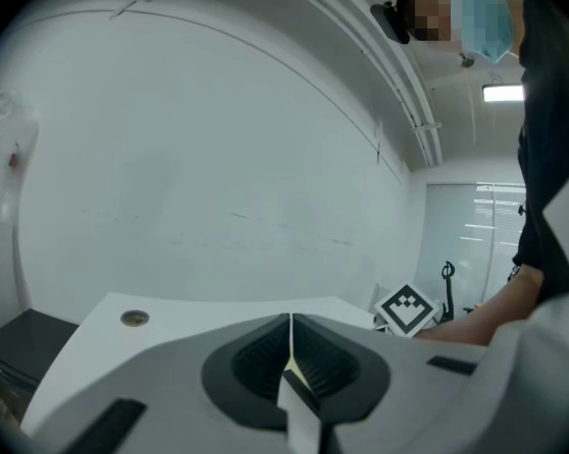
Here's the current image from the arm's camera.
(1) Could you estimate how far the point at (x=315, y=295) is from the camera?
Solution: 100.4 cm
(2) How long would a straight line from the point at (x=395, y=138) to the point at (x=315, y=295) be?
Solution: 243.9 cm
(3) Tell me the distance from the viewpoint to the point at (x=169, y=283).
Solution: 55.4 cm
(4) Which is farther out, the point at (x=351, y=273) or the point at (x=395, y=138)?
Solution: The point at (x=395, y=138)
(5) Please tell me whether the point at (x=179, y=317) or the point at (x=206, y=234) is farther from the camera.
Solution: The point at (x=206, y=234)
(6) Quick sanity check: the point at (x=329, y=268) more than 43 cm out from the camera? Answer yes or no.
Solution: Yes
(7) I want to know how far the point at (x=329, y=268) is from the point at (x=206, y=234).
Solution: 84.5 cm
